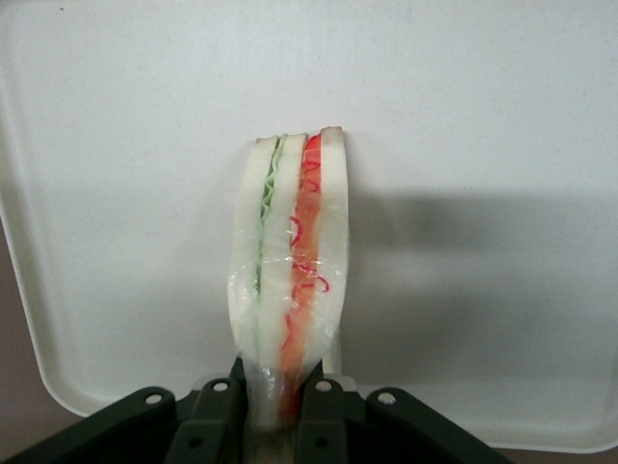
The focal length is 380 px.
The vector from the sandwich at x=289, y=290 to the surface at x=349, y=172 has a length of 88 millimetres.
Of the pair the surface at x=351, y=296 and the sandwich at x=289, y=290, the one farther out is the surface at x=351, y=296.
The depth of the surface at x=40, y=130 is 215 millimetres.
The image puts the surface at x=264, y=124 at a depth of 201 millimetres.
The range from the camera to the surface at x=349, y=172 is 203 millimetres.
